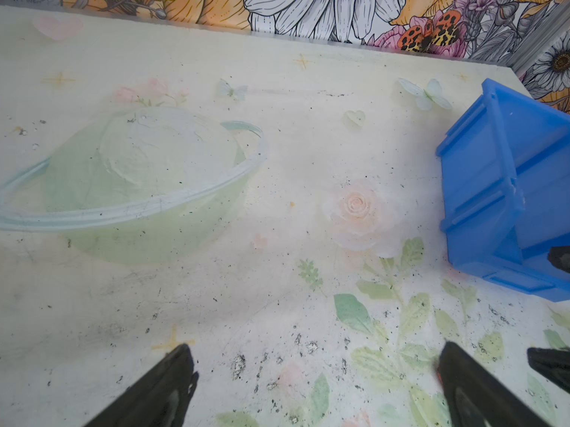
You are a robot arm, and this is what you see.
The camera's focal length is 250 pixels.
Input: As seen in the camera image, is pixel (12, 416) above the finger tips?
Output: No.
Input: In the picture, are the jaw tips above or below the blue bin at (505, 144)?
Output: In the picture, the jaw tips are below the blue bin at (505, 144).
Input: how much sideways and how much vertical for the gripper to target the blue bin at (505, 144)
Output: Correction is 22.0cm to the right and 2.7cm up.
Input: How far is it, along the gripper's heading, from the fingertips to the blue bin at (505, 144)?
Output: Close to 23.3cm.
